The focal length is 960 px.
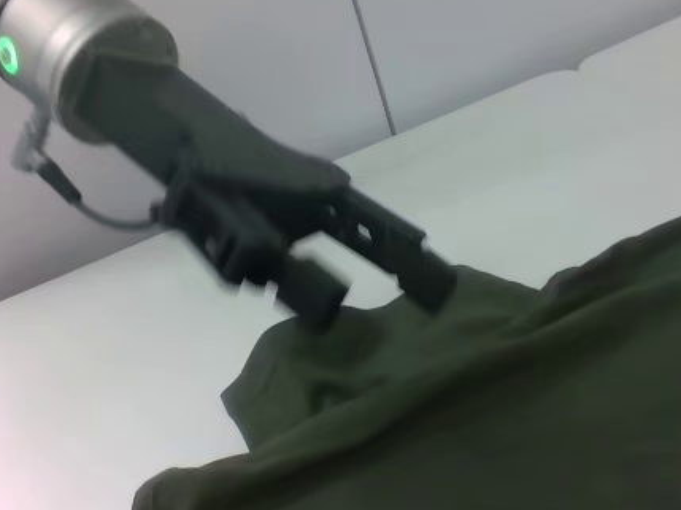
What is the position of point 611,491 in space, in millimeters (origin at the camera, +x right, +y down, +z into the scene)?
(106, 93, 375)

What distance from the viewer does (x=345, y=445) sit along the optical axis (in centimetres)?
43.8

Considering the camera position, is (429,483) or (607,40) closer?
(429,483)

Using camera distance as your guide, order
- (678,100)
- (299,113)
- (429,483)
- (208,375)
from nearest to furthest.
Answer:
(429,483) → (208,375) → (678,100) → (299,113)

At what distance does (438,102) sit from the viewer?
834 millimetres

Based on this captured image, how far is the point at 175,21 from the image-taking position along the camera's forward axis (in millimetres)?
749

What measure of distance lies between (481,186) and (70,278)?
1.066 feet

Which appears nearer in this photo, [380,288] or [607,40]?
[380,288]

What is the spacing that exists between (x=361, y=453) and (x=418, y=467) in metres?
0.031

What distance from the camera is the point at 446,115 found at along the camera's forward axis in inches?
31.93

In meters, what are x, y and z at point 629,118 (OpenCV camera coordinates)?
(0.207, -0.098, 0.689)

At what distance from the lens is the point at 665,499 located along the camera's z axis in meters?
0.364

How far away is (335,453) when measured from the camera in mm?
437

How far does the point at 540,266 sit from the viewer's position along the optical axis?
0.548 metres

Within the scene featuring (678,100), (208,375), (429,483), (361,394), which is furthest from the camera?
(678,100)

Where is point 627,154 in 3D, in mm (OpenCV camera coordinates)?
(192, -67, 639)

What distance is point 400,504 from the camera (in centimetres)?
40.2

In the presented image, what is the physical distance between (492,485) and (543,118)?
1.345 ft

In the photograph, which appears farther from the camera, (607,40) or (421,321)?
(607,40)

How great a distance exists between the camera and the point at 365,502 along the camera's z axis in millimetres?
409

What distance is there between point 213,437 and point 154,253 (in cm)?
27.4

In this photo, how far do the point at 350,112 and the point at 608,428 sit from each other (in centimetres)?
46.5

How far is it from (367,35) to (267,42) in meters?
0.084
